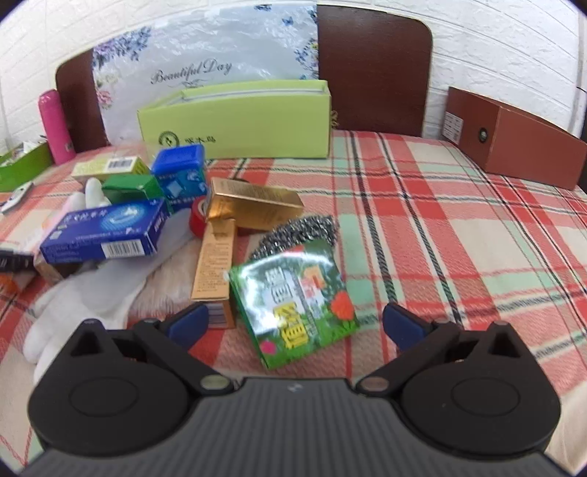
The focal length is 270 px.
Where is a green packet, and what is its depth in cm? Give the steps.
Pixel: (297, 305)
Opposite edges: (276, 254), (312, 351)
Apparent span = √((312 − 276)² + (351 − 254)²) = 103 px
True span ≈ 5.8 cm
Depth = focal length × true span ÷ apparent span = 270 × 5.8 ÷ 103 = 15.2 cm
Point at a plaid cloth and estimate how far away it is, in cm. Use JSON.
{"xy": [440, 220], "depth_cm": 25.8}
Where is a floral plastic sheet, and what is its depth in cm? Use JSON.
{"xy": [220, 55], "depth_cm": 39.8}
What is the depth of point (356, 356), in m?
0.15
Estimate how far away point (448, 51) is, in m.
0.37
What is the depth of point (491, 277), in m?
0.19
